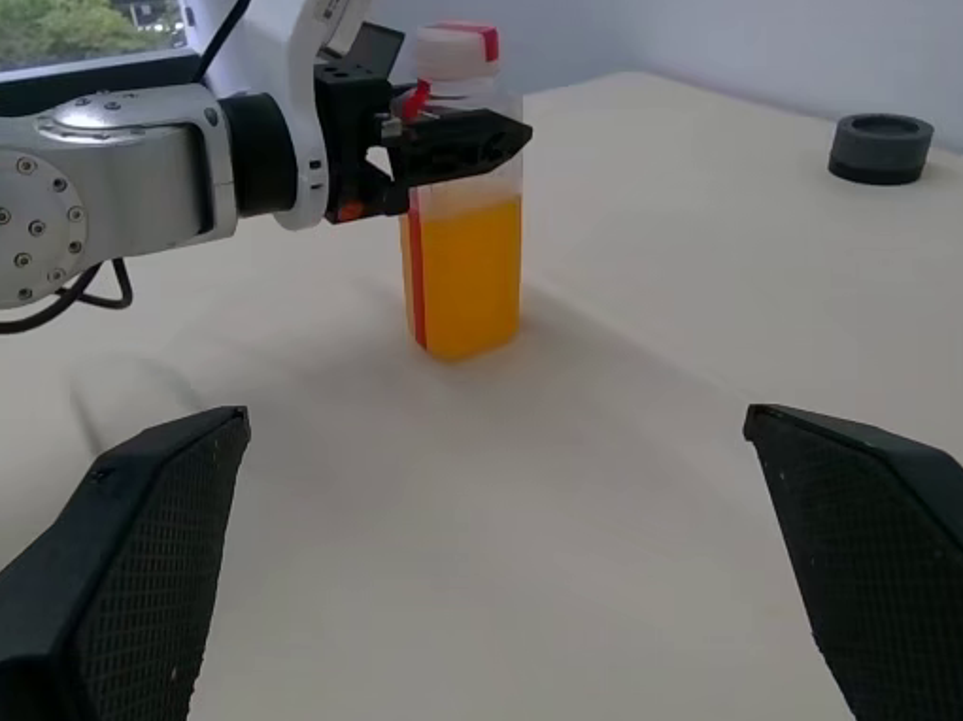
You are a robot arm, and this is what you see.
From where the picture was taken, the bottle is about 36.4cm away.
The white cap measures 3.7cm across.
